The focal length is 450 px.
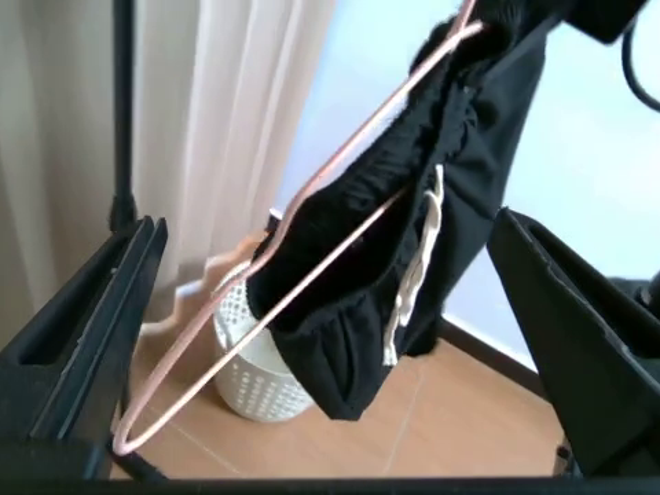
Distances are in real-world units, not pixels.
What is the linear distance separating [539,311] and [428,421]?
141.0cm

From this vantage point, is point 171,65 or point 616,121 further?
point 616,121

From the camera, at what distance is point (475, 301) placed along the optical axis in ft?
5.112

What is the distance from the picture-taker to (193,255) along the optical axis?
1333 mm

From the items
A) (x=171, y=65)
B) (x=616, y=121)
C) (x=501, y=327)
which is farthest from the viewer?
(x=501, y=327)

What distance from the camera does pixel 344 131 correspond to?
1.469 metres

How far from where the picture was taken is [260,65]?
3.613ft

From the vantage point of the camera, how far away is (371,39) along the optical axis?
4.255 ft

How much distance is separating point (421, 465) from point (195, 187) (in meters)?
1.004

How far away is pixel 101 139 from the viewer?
0.717 m

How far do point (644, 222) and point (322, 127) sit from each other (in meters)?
0.955

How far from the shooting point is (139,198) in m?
0.957

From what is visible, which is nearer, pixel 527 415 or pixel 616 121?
pixel 616 121

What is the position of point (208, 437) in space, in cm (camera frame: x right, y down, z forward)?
(-32.1, 50.6, 117.0)

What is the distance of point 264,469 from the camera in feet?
3.798

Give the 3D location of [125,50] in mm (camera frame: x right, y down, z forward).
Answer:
(-186, -181, 394)

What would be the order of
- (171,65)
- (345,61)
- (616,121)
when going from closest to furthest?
1. (171,65)
2. (616,121)
3. (345,61)

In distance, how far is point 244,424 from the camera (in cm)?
122.9

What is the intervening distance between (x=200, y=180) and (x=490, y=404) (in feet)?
3.887

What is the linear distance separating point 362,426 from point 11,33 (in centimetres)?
123.9

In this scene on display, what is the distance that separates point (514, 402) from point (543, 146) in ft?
2.845

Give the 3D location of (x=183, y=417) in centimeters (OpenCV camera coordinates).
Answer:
(-39.4, 45.9, 118.5)
